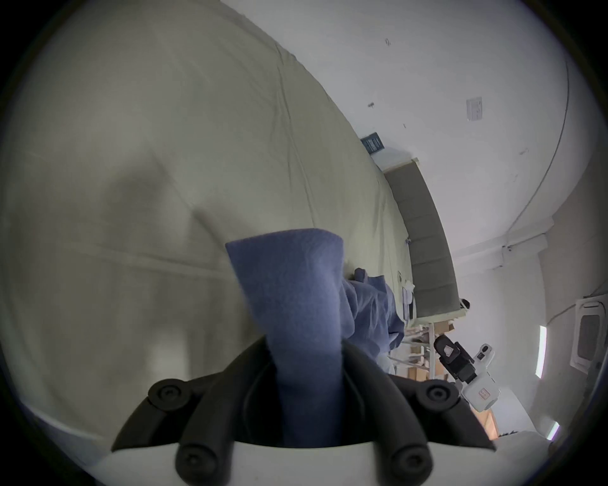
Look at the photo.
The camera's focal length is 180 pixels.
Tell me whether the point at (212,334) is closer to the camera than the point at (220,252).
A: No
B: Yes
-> B
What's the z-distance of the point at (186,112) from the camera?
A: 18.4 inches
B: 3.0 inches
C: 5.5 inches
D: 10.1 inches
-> C
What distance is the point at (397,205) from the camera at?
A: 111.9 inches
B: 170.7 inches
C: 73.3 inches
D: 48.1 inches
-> D
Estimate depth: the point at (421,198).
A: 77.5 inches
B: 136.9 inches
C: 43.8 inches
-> C
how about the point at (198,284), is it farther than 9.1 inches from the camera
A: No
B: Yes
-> A
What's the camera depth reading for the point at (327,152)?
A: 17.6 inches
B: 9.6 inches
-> A
